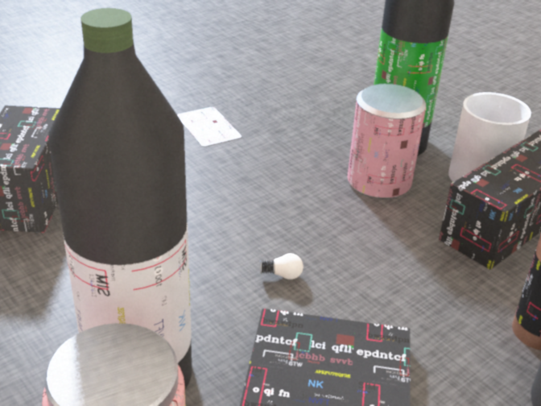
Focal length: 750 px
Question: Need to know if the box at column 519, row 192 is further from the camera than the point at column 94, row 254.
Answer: Yes.

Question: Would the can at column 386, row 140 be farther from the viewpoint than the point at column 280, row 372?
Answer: Yes.

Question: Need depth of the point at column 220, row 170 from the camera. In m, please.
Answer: 0.876 m.

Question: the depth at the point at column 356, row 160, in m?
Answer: 0.829 m.

